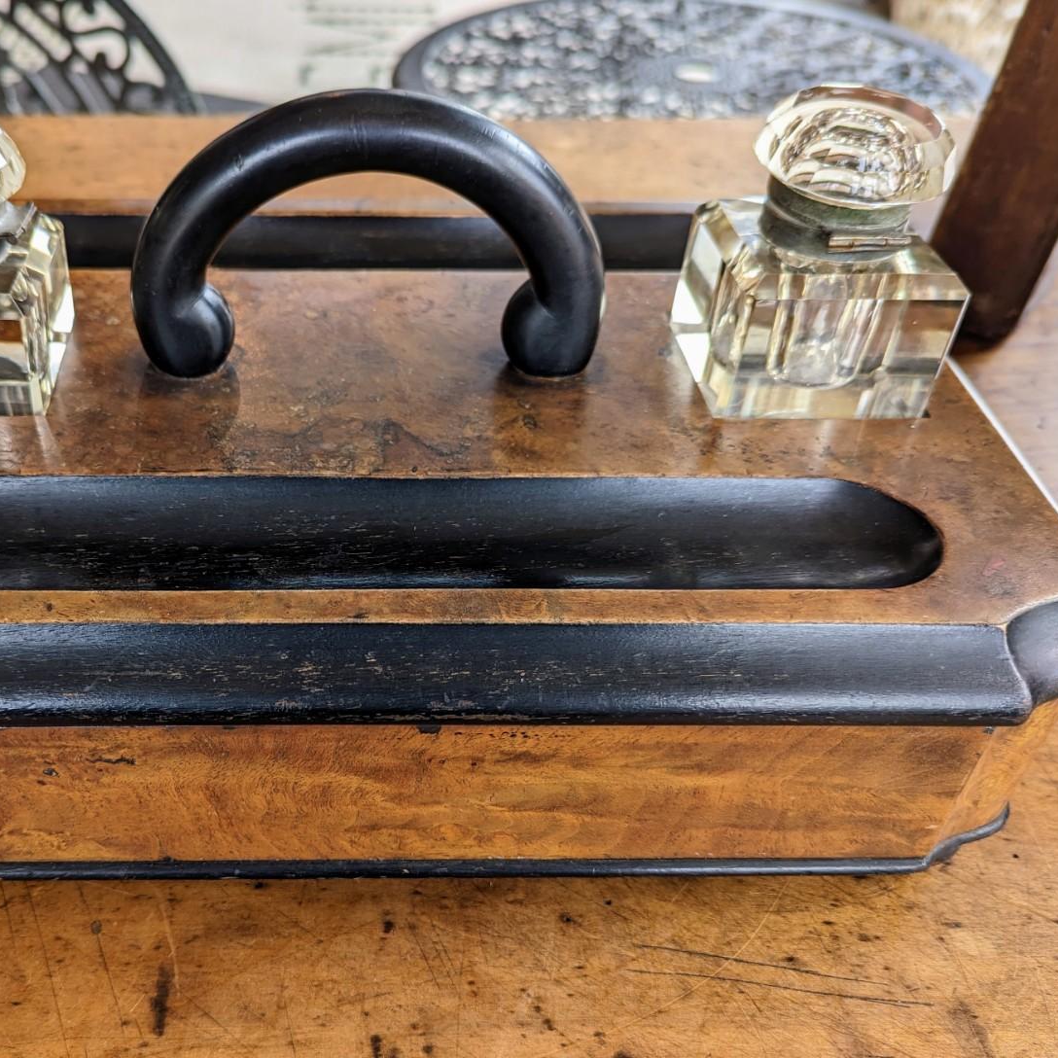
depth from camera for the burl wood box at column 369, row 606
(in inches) Roughly 16.0 in.
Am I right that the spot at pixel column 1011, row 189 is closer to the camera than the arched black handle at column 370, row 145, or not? no
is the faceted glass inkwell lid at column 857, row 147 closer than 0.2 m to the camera no
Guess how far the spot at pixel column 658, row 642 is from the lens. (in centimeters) That's 40.2 cm.
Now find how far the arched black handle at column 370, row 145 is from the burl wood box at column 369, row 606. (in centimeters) Approximately 11.8 cm.
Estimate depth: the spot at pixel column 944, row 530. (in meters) Looks like 0.437 m.
